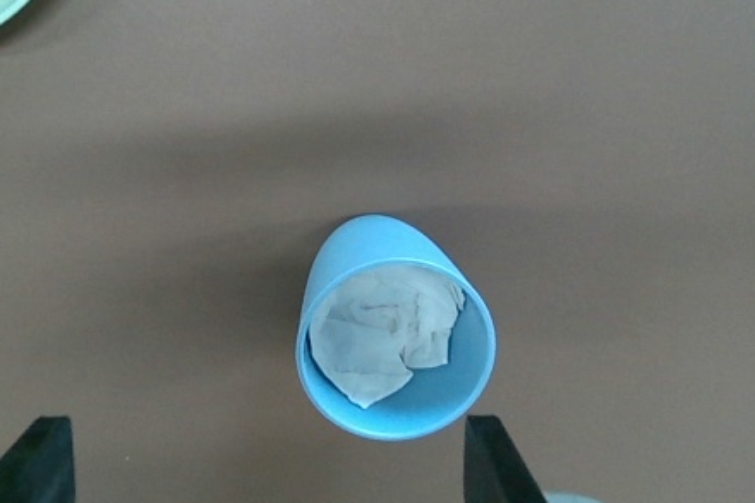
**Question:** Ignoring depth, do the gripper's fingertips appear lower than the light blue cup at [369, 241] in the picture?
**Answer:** Yes

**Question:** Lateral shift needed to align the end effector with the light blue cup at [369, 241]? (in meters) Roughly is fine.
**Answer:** Right: 0.04 meters

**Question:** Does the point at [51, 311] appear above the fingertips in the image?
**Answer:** Yes

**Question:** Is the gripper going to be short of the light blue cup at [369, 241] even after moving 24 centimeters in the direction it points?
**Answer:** No

